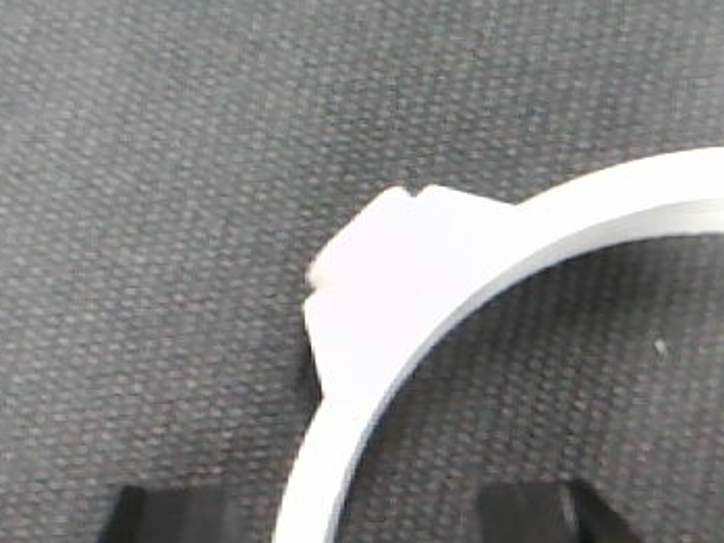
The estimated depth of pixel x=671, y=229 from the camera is 131 mm.
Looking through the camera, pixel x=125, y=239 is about 145 mm away.
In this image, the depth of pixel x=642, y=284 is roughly 142 mm.
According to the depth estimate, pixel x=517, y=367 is 140 mm from the camera.
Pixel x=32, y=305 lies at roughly 144 mm from the camera.
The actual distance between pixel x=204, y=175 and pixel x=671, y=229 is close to 64 mm.
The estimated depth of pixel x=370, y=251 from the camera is 131 mm.
